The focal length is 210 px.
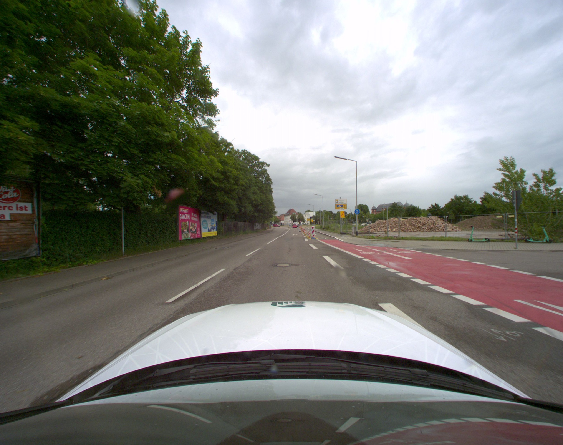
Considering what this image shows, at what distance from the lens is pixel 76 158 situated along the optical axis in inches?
270

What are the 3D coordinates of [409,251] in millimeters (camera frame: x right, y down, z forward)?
(6333, 1517, 10788)

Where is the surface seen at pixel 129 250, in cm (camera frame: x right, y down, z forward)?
(-756, 141, 1021)

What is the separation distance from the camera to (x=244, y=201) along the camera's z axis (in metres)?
26.9

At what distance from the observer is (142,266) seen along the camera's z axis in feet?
26.5

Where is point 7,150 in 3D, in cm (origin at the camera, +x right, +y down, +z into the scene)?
(-617, -155, 467)

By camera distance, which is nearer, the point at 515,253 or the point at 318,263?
the point at 318,263

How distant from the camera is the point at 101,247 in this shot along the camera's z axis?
363 inches

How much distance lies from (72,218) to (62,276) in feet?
9.54

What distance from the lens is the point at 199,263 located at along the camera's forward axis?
8491mm

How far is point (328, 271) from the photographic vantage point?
652 centimetres

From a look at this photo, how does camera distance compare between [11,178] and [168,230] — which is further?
[168,230]

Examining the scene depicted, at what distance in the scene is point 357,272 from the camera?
20.8ft

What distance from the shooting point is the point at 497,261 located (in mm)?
7663

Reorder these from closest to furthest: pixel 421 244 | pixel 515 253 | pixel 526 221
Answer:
pixel 515 253 < pixel 421 244 < pixel 526 221

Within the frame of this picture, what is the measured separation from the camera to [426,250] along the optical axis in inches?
442

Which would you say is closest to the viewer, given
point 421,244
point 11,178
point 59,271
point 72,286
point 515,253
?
point 72,286

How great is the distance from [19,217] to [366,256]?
40.3ft

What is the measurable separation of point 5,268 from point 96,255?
2386mm

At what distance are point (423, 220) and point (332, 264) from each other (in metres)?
32.1

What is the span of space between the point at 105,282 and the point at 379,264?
28.0ft

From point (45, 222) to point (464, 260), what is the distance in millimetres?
15036

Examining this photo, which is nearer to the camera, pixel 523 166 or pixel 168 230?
pixel 168 230
